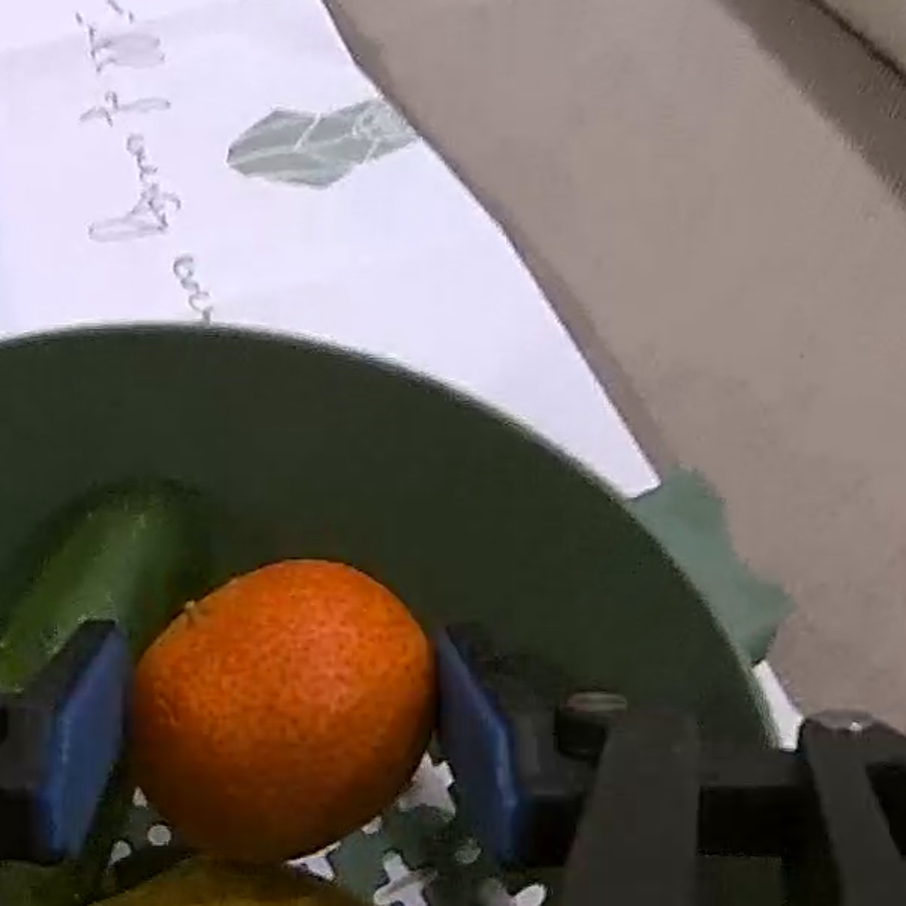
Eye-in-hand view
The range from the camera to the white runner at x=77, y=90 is sixteen inches.
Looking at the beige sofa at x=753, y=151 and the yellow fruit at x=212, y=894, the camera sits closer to the yellow fruit.
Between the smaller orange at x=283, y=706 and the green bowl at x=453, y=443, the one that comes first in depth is the smaller orange.
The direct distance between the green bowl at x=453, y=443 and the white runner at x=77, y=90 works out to eleven inches.
